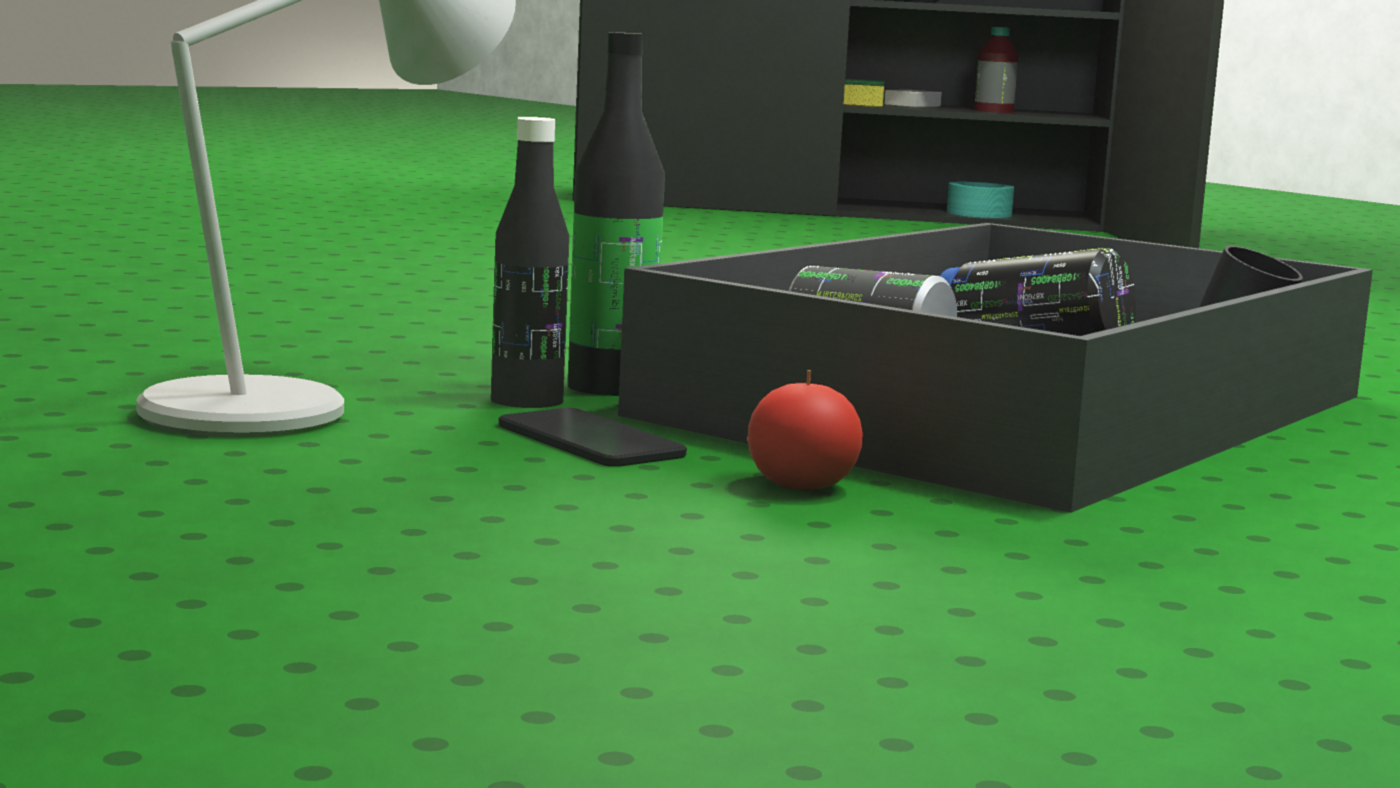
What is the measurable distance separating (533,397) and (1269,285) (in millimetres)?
668

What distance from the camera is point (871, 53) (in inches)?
129.02

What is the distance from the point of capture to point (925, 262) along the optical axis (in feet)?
6.156

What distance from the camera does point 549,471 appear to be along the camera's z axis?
52.95 inches

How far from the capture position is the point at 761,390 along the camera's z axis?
1.448 metres

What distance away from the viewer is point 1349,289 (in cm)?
171.0

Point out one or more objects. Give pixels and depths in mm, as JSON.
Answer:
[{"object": "bottle", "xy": [612, 220], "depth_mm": 1584}, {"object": "phone", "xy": [592, 437], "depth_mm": 1419}]

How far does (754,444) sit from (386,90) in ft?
17.002

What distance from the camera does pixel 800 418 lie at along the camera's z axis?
129.1 centimetres

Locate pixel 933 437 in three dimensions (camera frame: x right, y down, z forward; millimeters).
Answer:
(167, 31, 1363)

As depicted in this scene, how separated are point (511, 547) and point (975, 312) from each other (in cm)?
51.8

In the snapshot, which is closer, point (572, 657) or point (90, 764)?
point (90, 764)

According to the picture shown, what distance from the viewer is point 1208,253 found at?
72.34 inches

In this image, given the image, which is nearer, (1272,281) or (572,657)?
(572,657)

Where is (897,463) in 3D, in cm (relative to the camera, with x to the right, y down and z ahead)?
(14.3, 5.0, 138.4)

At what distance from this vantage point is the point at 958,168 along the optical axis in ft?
10.840

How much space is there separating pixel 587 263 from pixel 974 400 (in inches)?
15.88
